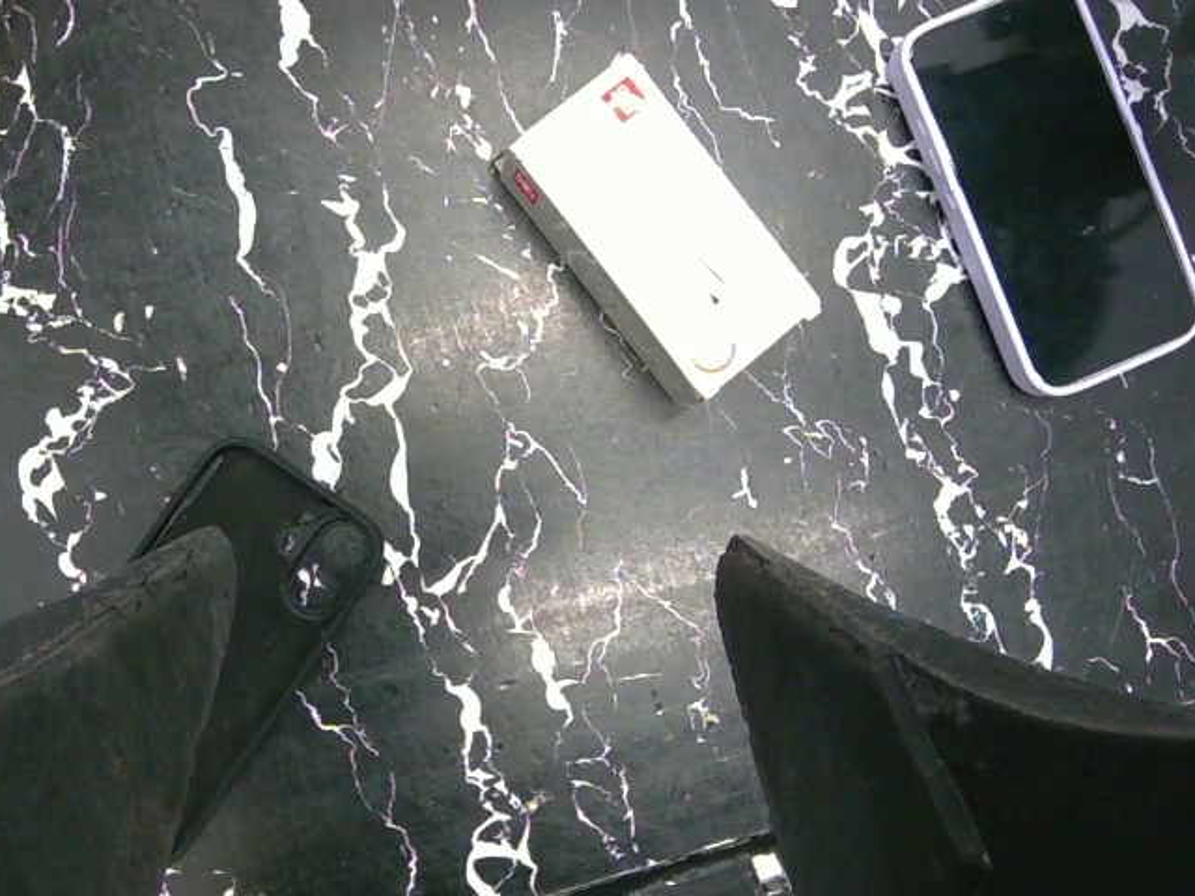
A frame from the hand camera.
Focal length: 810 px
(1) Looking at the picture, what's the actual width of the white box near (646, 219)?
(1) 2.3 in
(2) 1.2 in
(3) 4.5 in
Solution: 1
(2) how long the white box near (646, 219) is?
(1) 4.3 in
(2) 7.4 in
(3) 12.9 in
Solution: 1
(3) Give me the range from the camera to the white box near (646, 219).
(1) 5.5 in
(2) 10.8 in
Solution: 2
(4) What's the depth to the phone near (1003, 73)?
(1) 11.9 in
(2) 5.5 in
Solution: 1
